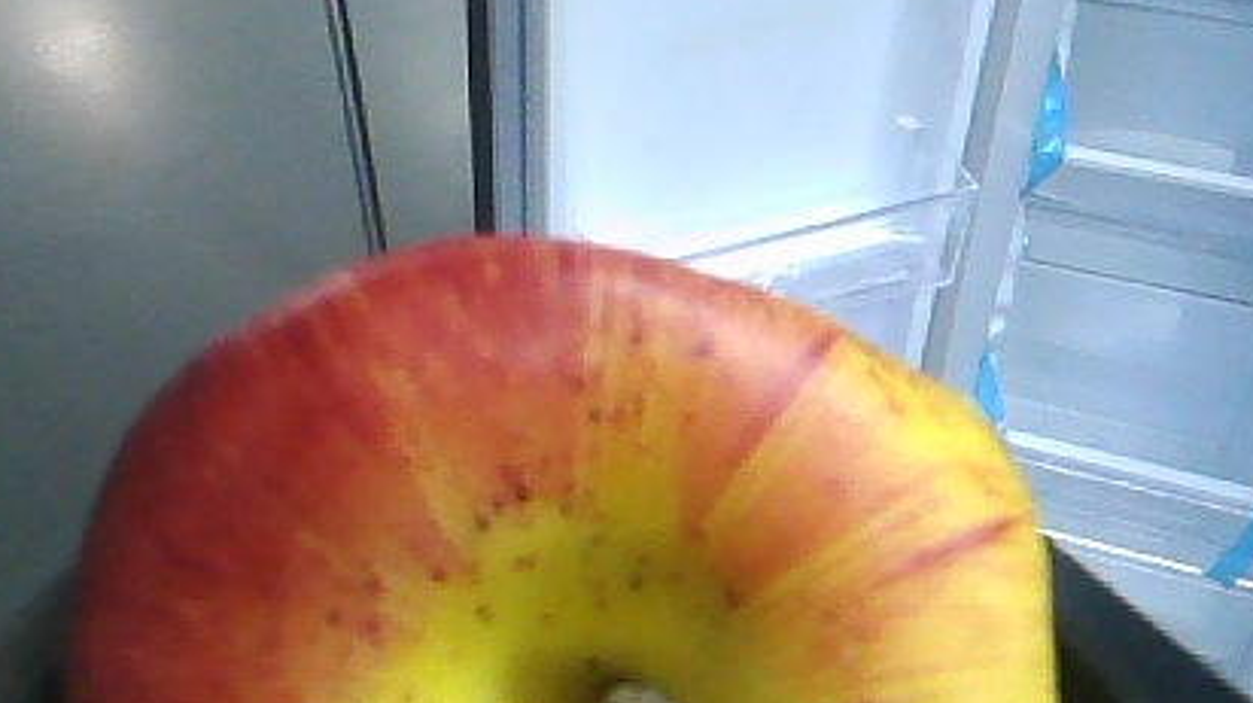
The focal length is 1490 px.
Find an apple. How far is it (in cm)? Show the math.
Pixel: (567, 640)
Edge pixels: (71, 636), (1050, 636)
Size in pixels = 1050 − 71 = 979 px
True size ≈ 6.0 cm
Distance = focal length × true size / size in pixels = 1490 × 6.0 / 979 = 9.1 cm
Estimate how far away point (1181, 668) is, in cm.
9.4
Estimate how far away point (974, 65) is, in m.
1.010
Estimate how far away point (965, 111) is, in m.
1.031
